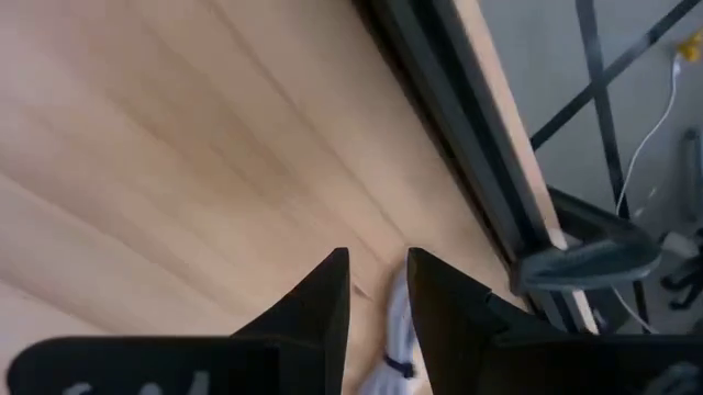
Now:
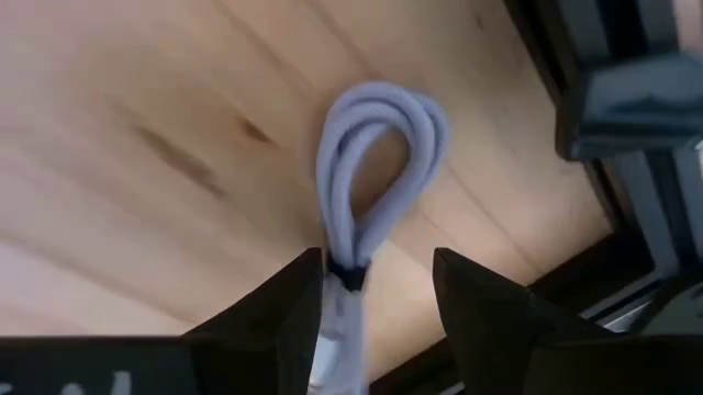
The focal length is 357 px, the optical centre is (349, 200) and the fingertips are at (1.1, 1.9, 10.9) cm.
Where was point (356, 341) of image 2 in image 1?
out of view
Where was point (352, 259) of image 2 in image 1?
[408, 358]
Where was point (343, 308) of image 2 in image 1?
[400, 392]
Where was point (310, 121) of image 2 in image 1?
[383, 280]
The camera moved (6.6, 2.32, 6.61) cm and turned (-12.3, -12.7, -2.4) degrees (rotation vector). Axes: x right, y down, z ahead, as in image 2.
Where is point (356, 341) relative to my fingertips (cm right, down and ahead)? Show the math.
Same point in image 1: out of view, so can't triangulate
Depth by eye ≈ 12.6 cm
Right of the camera = (x - centre x) * depth / focal length = (356 - 349) * 12.6 / 357 = 0.2 cm
Down from the camera = (y - centre y) * depth / focal length = (341 - 200) * 12.6 / 357 = 5.0 cm
From the fingertips = (right, down, depth) - fingertips = (0.2, 5.0, 12.6) - (1.1, 1.9, 10.9) = (-0.9, 3.1, 1.7) cm
Is that point where the fingertips would close? no
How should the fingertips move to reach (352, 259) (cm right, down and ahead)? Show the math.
Same point in image 1: (408, 358)
Lens distortion: small
Without the rotation = (408, 358) rotated by (12.3, 12.7, 2.4) degrees = (481, 283)
Shift in x = 481 - 352 = 129 px
Pixels from centre = 481 - 349 = 132 px
Depth = (focal length * move right - pixels from centre * move ahead) / shift = (357 * 6.6 - 132 * 6.61) / 129 = (2356.2 - 872.52) / 129 = 1483.68 / 129 = 11.5 cm
Right of the camera = (x - centre x) * depth / focal length = (352 - 349) * 11.5 / 357 = 0.1 cm
Down from the camera = (y - centre y) * depth / focal length = (259 - 200) * 11.5 / 357 = 1.9 cm
From the fingertips = (right, down, depth) - fingertips = (0.1, 1.9, 11.5) - (1.1, 1.9, 10.9) = (-1.0, 0.0, 0.6) cm
Is that point where the fingertips would close? maybe
